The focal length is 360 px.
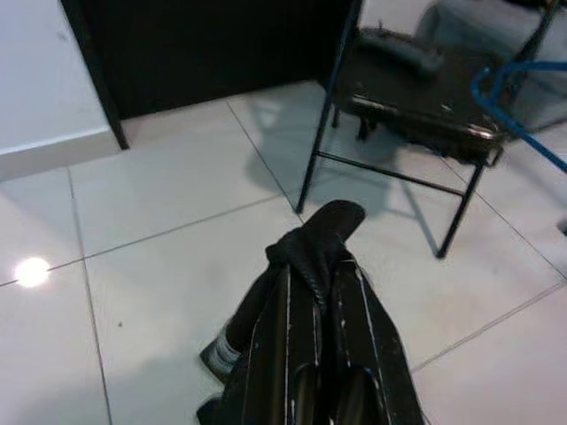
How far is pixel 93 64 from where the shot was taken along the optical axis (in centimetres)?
91.1

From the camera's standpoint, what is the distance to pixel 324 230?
94mm

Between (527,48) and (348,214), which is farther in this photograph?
(527,48)

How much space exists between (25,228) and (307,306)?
102.8cm

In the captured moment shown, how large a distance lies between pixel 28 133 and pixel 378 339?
3.656ft

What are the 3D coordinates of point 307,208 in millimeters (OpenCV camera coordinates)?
(61, -8, 986)

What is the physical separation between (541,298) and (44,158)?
4.403ft

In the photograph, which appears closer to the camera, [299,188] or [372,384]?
[372,384]

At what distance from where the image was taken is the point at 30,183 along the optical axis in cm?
94.9

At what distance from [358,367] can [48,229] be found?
1.005m

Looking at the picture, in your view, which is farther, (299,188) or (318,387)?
(299,188)

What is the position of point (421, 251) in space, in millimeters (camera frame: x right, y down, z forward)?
(351, 102, 924)

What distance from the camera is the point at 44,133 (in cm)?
93.8

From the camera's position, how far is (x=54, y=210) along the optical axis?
2.975 ft

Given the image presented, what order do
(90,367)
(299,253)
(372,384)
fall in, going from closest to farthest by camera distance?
(372,384)
(299,253)
(90,367)

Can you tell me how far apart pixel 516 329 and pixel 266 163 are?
766 millimetres

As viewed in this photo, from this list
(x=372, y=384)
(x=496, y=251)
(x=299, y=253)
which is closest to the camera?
(x=372, y=384)

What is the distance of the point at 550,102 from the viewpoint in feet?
3.312

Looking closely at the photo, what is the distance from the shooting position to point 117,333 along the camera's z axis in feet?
2.468

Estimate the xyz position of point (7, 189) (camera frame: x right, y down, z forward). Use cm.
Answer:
(-72.9, -5.7, 93.2)

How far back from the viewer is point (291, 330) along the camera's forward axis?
0.069 m

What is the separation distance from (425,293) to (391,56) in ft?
1.862

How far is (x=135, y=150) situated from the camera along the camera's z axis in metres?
1.059
